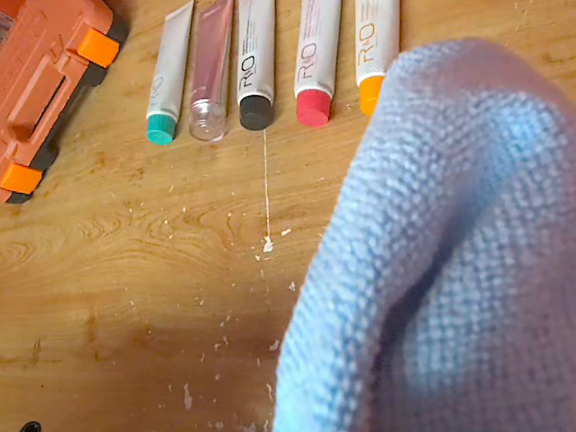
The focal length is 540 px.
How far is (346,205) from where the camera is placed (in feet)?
0.293

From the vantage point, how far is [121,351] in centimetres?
56.4

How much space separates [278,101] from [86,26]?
30.1cm

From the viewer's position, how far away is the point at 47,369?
63.7 centimetres

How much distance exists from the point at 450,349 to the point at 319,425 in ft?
0.075

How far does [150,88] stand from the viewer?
63.7 centimetres

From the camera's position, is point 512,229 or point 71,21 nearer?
point 512,229

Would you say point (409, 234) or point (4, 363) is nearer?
point (409, 234)

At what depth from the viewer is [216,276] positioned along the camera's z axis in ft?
1.641

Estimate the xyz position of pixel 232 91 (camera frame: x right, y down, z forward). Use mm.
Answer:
(-53, -119, 543)

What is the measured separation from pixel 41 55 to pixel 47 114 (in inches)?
2.86

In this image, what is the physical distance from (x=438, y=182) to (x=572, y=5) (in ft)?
1.080

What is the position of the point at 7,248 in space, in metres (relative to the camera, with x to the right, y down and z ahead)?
(-0.363, 0.034, 0.762)

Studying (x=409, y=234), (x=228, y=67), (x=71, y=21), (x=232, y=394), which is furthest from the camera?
(x=71, y=21)

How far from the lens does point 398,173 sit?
0.284ft

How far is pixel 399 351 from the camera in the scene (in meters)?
0.086

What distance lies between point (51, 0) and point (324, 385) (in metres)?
0.765

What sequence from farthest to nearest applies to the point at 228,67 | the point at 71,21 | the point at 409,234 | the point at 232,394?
1. the point at 71,21
2. the point at 228,67
3. the point at 232,394
4. the point at 409,234

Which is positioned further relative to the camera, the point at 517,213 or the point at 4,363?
the point at 4,363

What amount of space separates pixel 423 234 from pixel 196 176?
48.0 centimetres

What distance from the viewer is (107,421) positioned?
553mm

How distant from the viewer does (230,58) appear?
55.5 centimetres

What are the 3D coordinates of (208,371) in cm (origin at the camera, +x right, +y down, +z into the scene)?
(-6.4, 11.9, 48.3)
